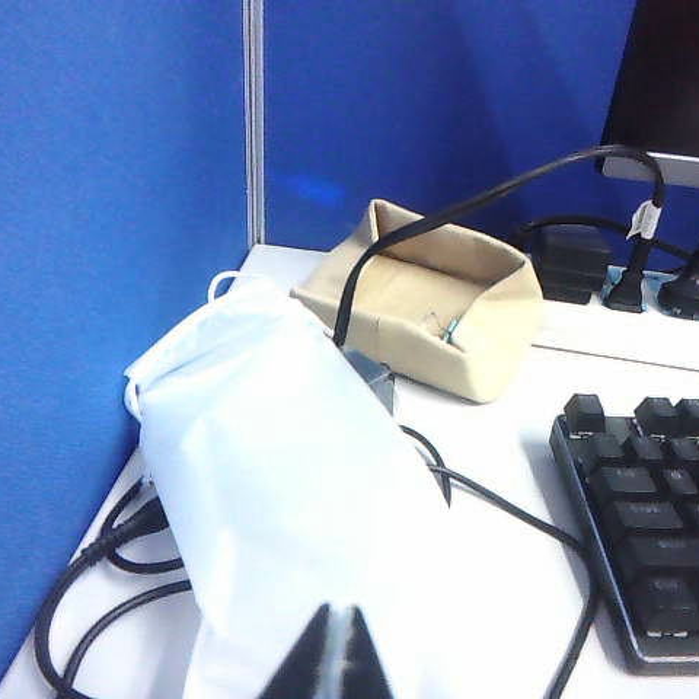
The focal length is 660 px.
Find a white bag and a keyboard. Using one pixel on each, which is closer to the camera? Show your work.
White bag: at (302, 503), depth ≈ 24.2 cm
Keyboard: at (669, 481), depth ≈ 29.8 cm
Depths: 24.2 < 29.8
Closer: white bag
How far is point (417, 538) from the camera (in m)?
0.232
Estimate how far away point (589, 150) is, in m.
0.318
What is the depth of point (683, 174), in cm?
37.5
